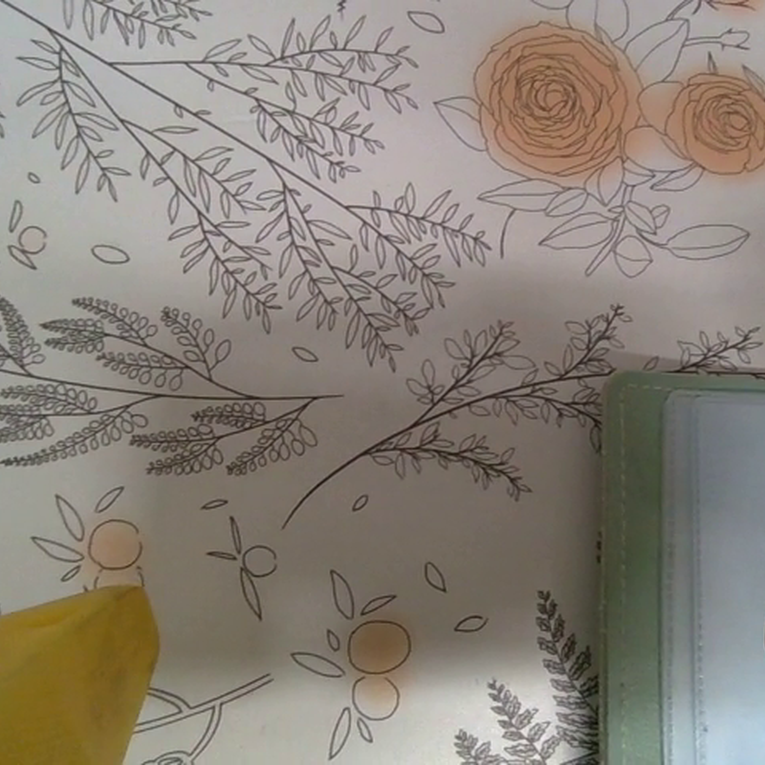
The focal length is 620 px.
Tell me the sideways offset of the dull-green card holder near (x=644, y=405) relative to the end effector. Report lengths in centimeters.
right: 3.9 cm
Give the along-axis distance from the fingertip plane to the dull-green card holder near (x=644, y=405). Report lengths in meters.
0.046 m
